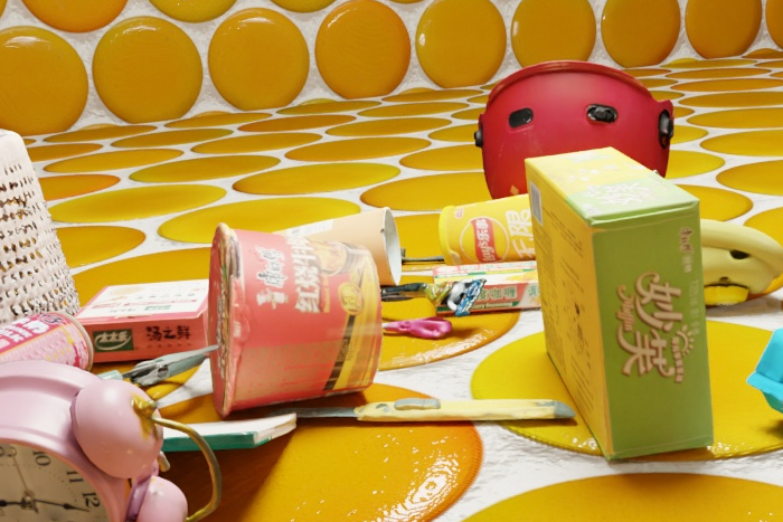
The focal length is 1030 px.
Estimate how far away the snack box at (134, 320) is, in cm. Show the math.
Edge pixels: (76, 318), (207, 308)
Actual size parallel to the image plane ≈ 11.4 cm
Size in the image = √((207 - 76)² + (318 - 308)²) = 131 px
Distance = focal length × actual size / size in the image = 1030 × 11.4 / 131 = 89.6 cm
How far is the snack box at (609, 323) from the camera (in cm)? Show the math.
Edge pixels: (605, 147), (640, 457)
Actual size parallel to the image plane ≈ 21.0 cm
Size in the image = √((640 - 605)² + (457 - 147)²) = 312 px
Distance = focal length × actual size / size in the image = 1030 × 21.0 / 312 = 69.3 cm
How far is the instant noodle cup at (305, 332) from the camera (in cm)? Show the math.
Edge pixels: (224, 223), (224, 417)
Actual size parallel to the image plane ≈ 14.1 cm
Size in the image = 417 - 223 = 194 px
Distance = focal length × actual size / size in the image = 1030 × 14.1 / 194 = 74.9 cm
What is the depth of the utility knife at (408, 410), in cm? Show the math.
Edge pixels: (276, 412), (575, 412)
Actual size parallel to the image plane ≈ 20.5 cm
Size in the image = 575 - 276 = 299 px
Distance = focal length × actual size / size in the image = 1030 × 20.5 / 299 = 70.6 cm
